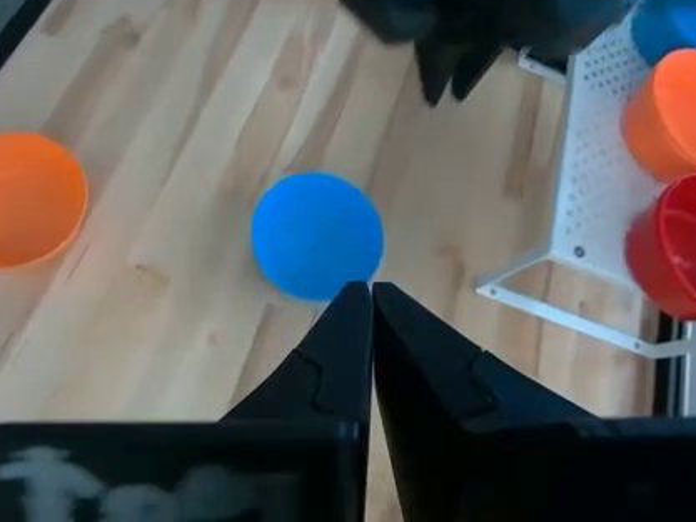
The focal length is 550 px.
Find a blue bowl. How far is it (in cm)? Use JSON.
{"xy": [317, 222], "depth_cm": 49.0}
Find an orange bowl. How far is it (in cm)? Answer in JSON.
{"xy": [5, 197], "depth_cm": 46.8}
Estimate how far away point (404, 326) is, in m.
0.086
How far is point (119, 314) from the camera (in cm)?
46.2
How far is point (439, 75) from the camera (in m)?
0.367
